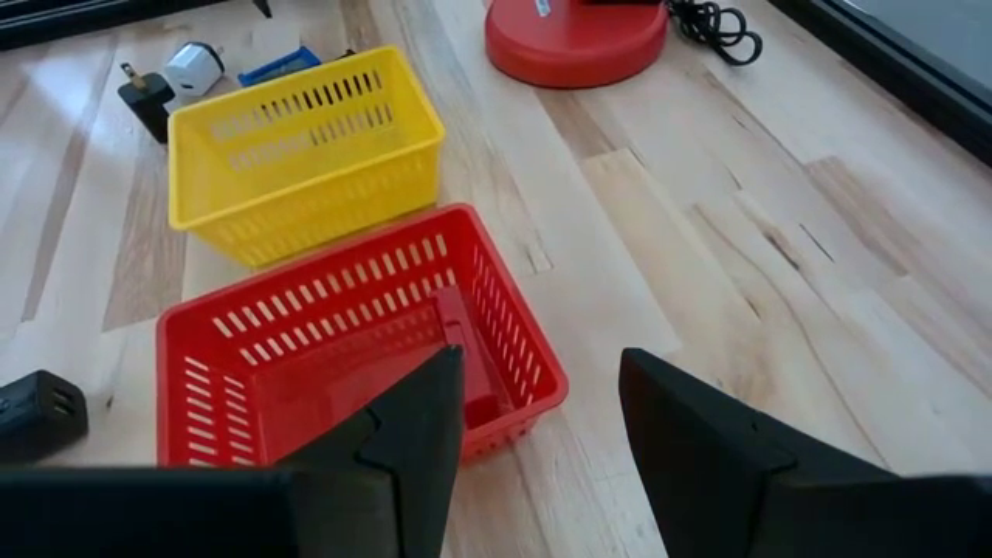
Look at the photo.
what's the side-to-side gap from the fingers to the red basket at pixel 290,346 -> 118 millimeters left.
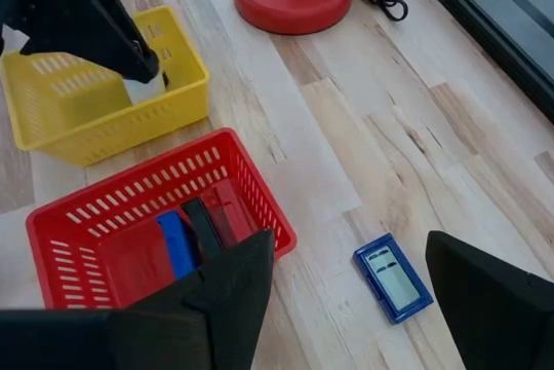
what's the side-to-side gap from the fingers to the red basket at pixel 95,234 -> 190 millimeters left.
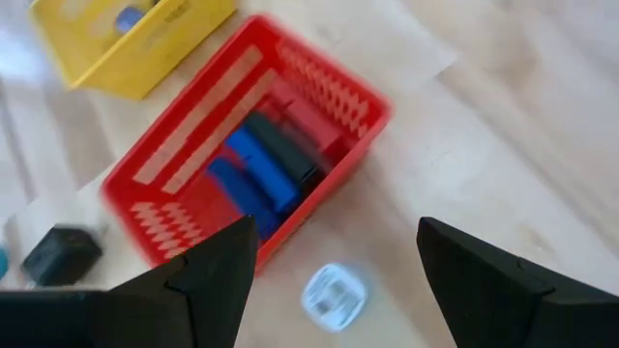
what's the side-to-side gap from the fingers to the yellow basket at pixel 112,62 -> 156 millimeters left.
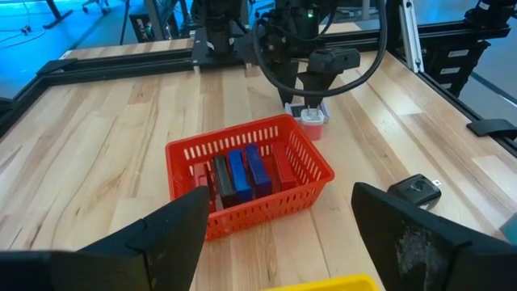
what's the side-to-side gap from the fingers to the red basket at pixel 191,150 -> 91 millimeters left.
